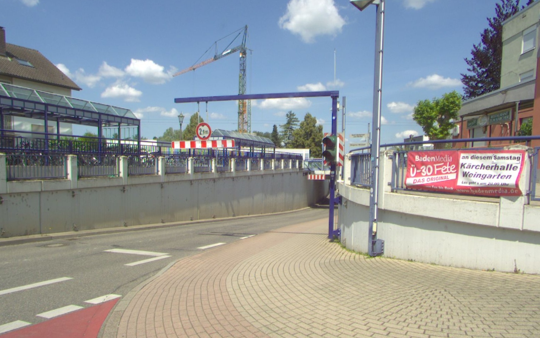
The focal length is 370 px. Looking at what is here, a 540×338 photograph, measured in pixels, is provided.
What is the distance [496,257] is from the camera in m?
5.71

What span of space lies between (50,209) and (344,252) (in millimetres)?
9958

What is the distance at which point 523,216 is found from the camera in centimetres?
541

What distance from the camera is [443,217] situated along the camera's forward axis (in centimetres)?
631

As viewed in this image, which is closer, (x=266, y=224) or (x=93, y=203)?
(x=93, y=203)

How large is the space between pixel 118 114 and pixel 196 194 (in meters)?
5.78

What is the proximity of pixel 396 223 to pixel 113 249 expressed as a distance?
760cm

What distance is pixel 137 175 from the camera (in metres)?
16.4

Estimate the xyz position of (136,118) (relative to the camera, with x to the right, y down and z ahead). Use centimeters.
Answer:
(-732, -266, 1999)

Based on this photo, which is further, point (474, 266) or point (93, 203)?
point (93, 203)

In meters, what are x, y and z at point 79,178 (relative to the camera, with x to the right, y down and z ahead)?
(-7.05, 0.35, 13.28)

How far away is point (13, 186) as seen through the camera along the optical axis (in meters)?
11.0

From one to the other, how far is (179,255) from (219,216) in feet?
46.1

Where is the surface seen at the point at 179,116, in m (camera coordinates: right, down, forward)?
(-7.06, -3.89, 28.40)

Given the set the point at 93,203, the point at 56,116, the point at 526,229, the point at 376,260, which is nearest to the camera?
the point at 526,229

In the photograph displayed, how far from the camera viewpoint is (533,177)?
5541 mm

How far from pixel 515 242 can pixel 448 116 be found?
922 inches

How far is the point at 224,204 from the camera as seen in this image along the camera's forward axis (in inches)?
942

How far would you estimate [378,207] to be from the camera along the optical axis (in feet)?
25.4

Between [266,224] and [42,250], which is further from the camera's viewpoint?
[266,224]

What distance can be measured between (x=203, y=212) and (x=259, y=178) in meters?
8.47

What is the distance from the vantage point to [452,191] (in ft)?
20.6

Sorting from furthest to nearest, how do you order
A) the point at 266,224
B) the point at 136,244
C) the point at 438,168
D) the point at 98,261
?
the point at 266,224
the point at 136,244
the point at 98,261
the point at 438,168
